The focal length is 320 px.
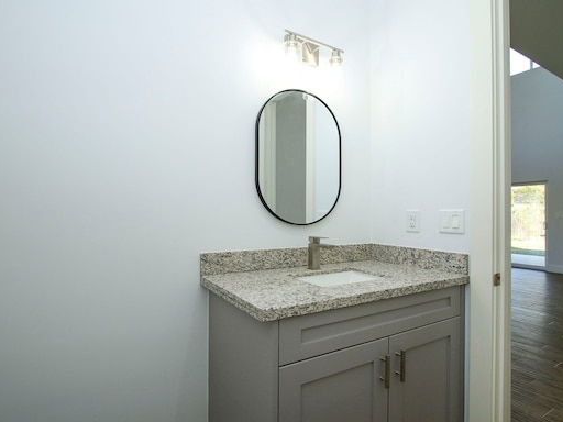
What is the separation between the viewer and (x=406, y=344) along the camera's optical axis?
124 centimetres

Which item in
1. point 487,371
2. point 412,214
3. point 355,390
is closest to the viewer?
point 355,390

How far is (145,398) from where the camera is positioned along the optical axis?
135cm

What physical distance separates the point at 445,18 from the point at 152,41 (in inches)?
54.9

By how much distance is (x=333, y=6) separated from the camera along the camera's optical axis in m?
1.86

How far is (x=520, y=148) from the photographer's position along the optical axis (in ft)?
21.7

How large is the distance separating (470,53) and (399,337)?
1298 millimetres

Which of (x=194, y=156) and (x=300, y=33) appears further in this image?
(x=300, y=33)

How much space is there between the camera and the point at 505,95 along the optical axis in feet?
4.40

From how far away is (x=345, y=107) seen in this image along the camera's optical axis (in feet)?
6.21

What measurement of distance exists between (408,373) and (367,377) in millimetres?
226

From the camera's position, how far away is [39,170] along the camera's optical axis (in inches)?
46.2

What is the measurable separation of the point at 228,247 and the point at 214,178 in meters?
0.33

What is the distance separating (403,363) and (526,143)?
734 cm

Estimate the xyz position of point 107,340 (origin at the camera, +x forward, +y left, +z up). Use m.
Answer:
(1.28, 0.68, -0.51)

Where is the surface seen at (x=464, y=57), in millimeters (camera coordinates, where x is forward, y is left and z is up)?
(1461, -858, 717)

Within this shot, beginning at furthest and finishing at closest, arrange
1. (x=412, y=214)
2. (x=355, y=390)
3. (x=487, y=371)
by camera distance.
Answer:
(x=412, y=214) → (x=487, y=371) → (x=355, y=390)

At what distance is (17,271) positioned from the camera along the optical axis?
1144 millimetres

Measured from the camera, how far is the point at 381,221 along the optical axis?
190 centimetres

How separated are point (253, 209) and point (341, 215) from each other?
56cm

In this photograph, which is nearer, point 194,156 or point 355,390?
point 355,390

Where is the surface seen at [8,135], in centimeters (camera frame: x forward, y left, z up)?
(113, 93, 26)
